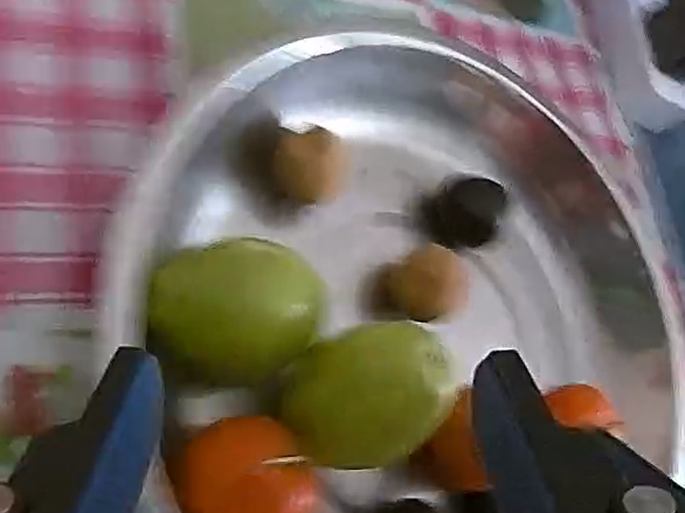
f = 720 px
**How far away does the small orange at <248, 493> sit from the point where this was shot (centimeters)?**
16.2

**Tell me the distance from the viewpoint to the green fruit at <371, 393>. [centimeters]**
17.3

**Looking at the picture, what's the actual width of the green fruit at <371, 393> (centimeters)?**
4.5

